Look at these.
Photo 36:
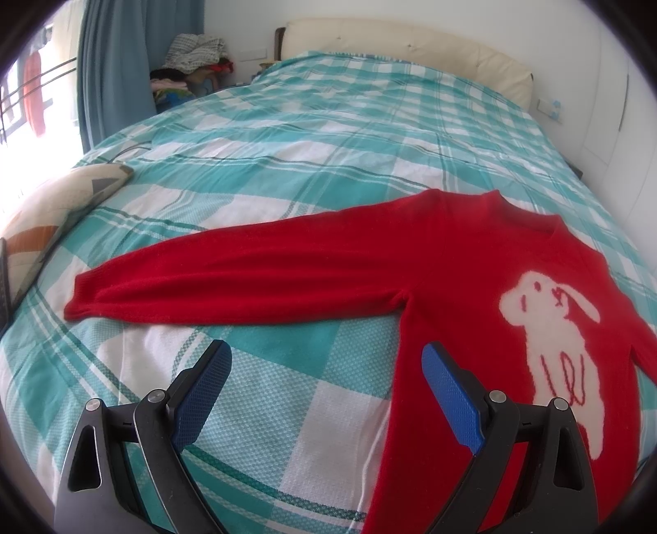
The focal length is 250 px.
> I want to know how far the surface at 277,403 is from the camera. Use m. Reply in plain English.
The surface at 277,403 sits about 0.129 metres away.
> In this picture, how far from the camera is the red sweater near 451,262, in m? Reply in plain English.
It's roughly 0.209 metres from the lens.
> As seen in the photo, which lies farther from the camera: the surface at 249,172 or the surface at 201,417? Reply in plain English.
The surface at 249,172 is the farther one.
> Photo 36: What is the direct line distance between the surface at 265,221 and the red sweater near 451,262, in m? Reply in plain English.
Estimated: 0.181 metres.
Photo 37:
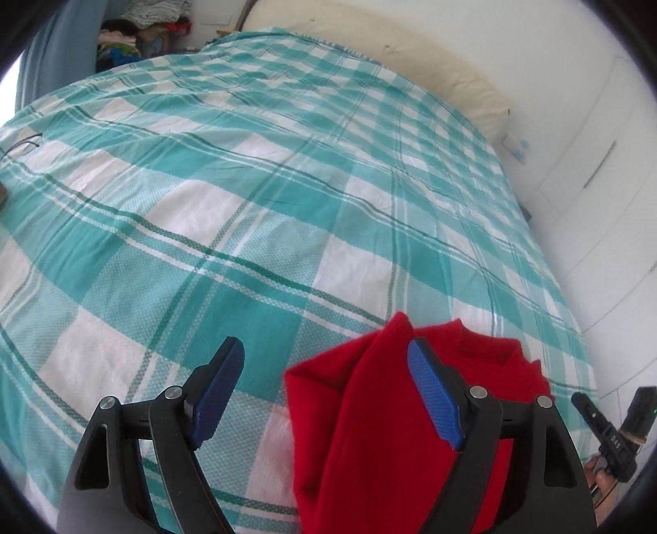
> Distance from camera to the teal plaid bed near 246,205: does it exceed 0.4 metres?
Nope
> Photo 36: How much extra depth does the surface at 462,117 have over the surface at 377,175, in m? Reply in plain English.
Just about 0.462 metres.
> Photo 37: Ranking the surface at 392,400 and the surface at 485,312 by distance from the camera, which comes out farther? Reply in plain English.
The surface at 485,312 is further.
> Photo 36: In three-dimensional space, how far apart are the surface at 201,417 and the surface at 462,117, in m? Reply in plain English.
approx 1.131 metres
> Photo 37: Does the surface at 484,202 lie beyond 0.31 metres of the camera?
Yep
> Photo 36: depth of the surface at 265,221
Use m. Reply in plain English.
Its depth is about 0.241 metres.
